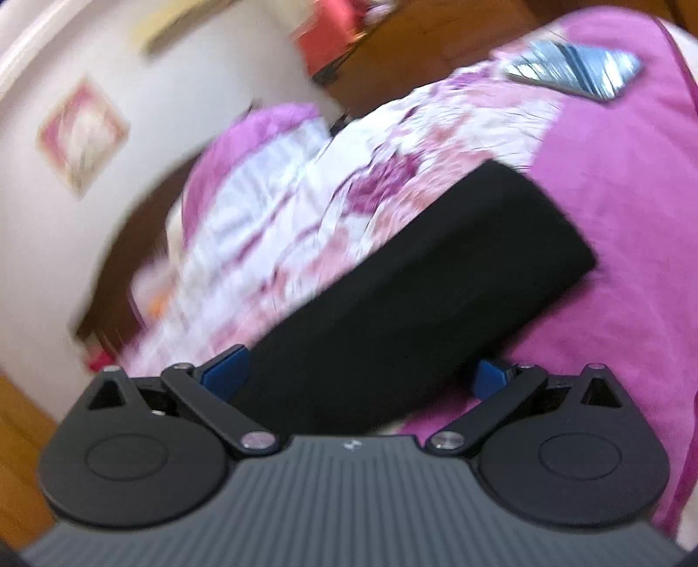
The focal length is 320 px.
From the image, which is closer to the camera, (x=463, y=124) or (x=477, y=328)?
(x=477, y=328)

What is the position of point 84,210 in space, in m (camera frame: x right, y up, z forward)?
(-1.875, 0.415, 1.656)

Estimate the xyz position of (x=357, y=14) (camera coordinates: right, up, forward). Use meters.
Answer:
(0.026, 1.551, 1.527)

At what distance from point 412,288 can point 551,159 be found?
114 millimetres

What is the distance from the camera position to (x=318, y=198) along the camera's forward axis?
43.9cm

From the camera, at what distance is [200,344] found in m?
0.373

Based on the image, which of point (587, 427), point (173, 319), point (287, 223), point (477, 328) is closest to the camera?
point (587, 427)

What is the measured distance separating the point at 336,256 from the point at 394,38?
1.589 metres

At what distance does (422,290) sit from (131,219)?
2.265m

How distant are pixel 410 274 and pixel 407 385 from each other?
0.054 metres

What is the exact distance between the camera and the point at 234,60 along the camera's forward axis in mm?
1898

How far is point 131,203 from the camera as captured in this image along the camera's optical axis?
1.806 m

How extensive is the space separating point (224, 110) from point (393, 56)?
4.009 ft

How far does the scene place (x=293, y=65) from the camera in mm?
2069

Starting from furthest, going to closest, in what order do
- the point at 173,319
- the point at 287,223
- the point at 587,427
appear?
the point at 173,319 > the point at 287,223 > the point at 587,427

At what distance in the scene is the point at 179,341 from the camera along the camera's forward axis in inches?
18.33

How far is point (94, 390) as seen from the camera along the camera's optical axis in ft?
0.203

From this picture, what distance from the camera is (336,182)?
1.410 feet

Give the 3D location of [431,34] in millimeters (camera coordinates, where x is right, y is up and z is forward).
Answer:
(356, 1074, 1166)

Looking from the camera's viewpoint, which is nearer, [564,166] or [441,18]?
[564,166]

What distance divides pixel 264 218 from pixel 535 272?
774 mm

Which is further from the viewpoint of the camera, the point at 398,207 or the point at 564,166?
the point at 398,207

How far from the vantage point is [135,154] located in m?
1.759
